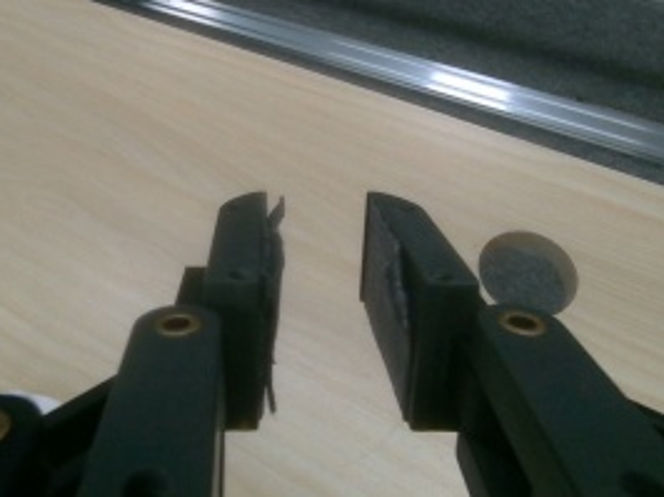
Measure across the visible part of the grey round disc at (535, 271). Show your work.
Real size ≈ 4.9 cm
Opposite edges: (481, 261), (576, 280)
Apparent size = √((576 − 481)² + (280 − 261)²) = 97 px
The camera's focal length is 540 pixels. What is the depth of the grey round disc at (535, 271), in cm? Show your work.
Depth = focal length × real size / apparent size = 540 × 4.9 / 97 = 27.3 cm
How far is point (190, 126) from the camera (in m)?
0.36
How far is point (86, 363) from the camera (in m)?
0.28
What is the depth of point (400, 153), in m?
0.33
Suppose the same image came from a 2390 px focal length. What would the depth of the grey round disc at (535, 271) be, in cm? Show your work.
Depth = focal length × real size / apparent size = 2390 × 4.9 / 97 = 120.7 cm
